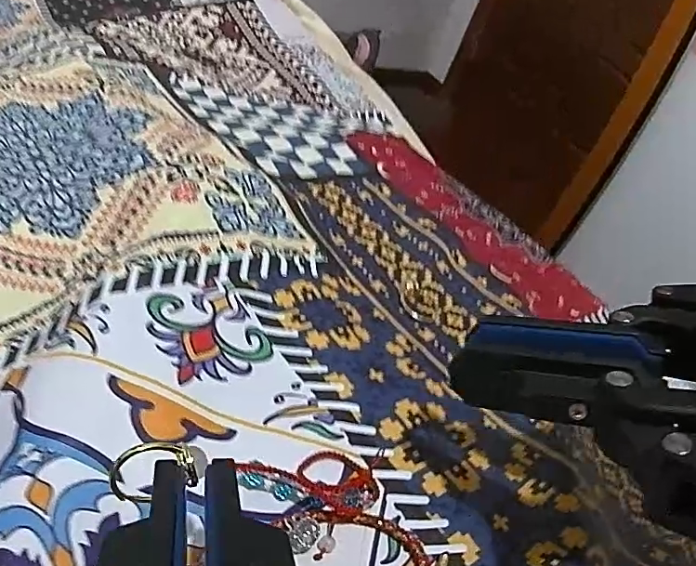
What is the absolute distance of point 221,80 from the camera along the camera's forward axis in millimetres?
455

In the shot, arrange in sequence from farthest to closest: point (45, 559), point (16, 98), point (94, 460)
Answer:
point (16, 98), point (94, 460), point (45, 559)

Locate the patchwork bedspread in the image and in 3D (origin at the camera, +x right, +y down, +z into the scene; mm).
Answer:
[105, 182], at (-117, -51, 260)

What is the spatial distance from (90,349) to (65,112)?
202mm

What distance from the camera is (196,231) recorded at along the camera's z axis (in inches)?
9.26

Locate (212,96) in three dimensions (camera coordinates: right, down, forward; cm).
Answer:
(-9.5, -14.0, 40.1)

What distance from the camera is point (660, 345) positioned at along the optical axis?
147 millimetres

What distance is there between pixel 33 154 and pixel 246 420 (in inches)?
8.07

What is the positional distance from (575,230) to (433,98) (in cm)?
109.7

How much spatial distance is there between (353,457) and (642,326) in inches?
3.91

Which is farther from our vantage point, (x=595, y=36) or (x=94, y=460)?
(x=595, y=36)

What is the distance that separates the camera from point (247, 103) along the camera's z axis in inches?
16.20

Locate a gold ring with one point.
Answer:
(147,463)

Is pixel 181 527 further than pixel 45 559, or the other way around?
pixel 45 559

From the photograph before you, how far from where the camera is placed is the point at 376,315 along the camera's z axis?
0.256 meters

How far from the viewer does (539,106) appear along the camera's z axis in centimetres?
181.0

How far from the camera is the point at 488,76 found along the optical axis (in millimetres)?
1975

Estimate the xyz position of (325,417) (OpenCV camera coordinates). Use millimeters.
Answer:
(-7, 45, 187)

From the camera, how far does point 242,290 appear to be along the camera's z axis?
22.7 cm
